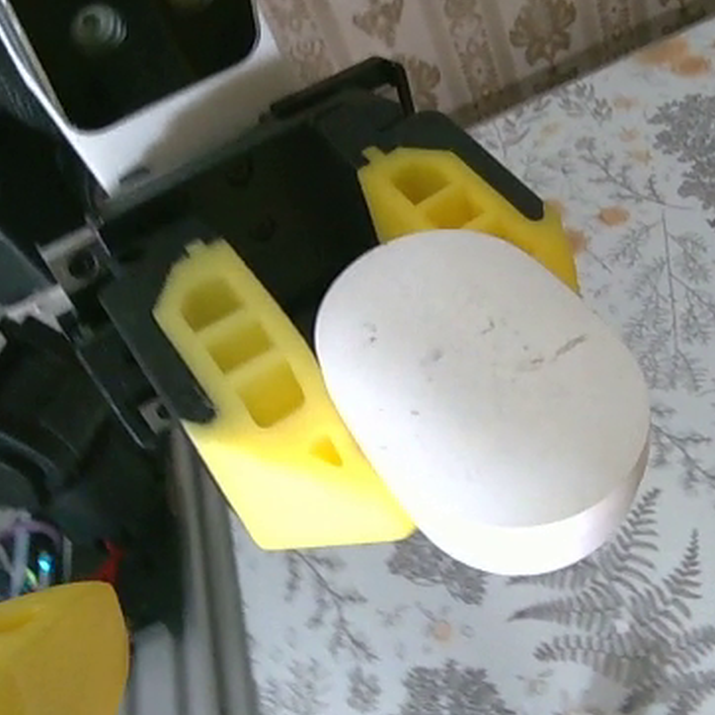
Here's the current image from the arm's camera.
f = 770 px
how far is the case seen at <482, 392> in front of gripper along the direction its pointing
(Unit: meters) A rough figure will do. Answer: 0.03
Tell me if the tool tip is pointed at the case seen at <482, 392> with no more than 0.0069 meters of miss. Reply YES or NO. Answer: NO.
